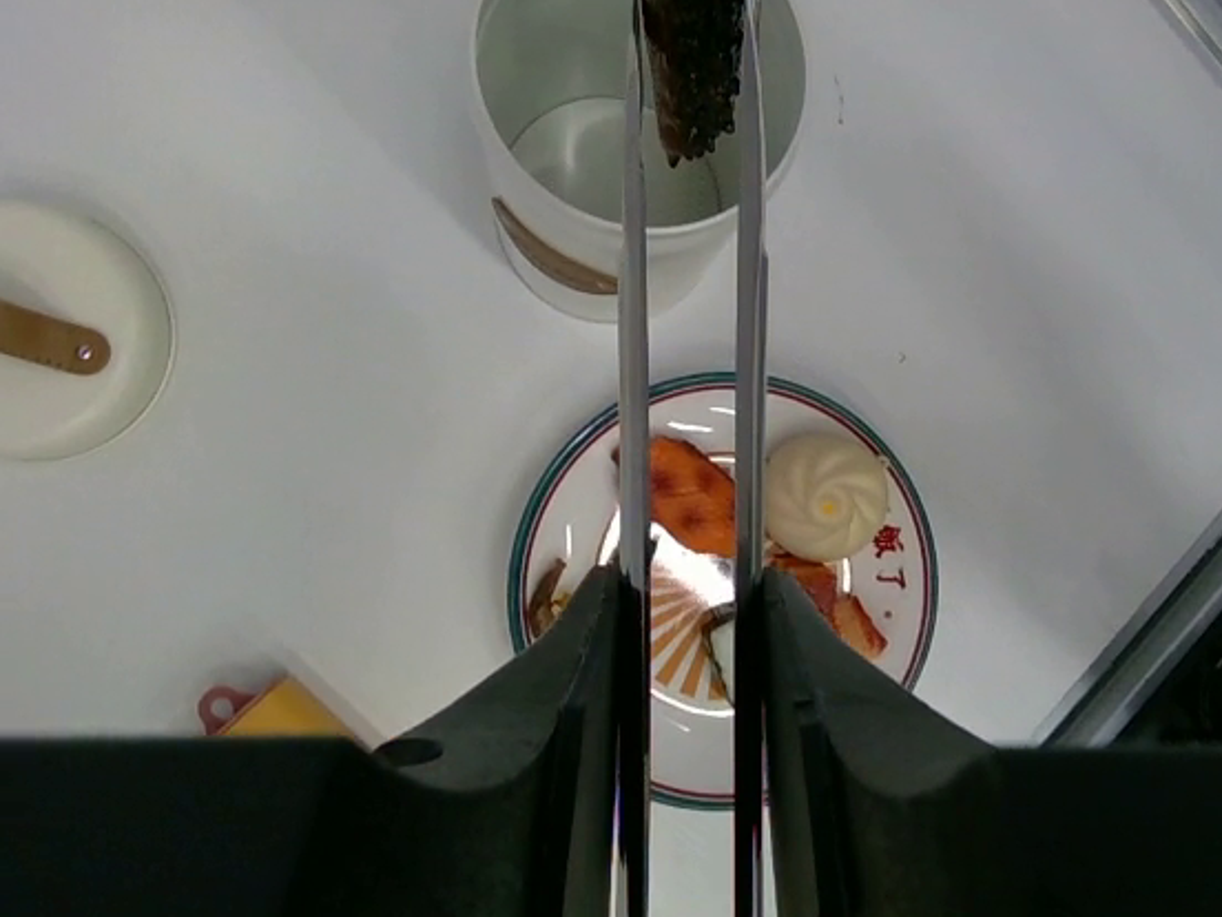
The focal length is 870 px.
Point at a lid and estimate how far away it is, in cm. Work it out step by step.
Pixel: (89, 393)
Edges: (87, 218), (87, 450)
Apparent size = 450 − 218 = 232 px
Real size ≈ 9.6 cm
Distance = focal length × real size ÷ apparent size = 870 × 9.6 ÷ 232 = 36.0 cm
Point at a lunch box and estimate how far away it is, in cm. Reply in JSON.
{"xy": [565, 160], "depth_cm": 39.6}
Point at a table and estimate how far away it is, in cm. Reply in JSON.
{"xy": [1063, 273], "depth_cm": 45.0}
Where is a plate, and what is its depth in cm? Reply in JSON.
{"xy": [581, 519], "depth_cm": 39.2}
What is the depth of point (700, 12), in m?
0.18
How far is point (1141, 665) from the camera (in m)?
0.46
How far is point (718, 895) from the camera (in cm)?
41.7
